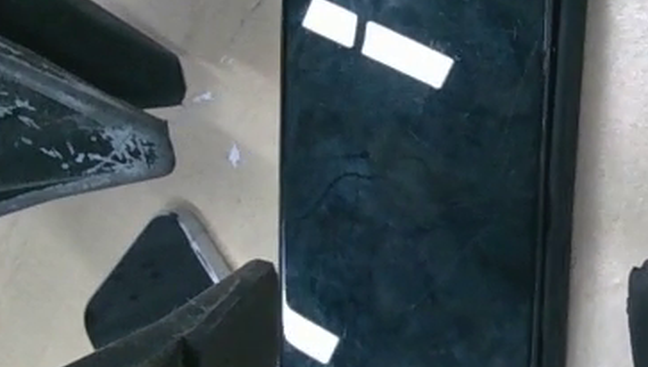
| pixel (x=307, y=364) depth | 212 mm |
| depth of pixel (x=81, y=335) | 312 mm |
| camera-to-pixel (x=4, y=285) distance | 340 mm |
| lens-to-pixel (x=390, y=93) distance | 190 mm |
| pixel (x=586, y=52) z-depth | 173 mm |
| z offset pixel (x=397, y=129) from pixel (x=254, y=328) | 56 mm |
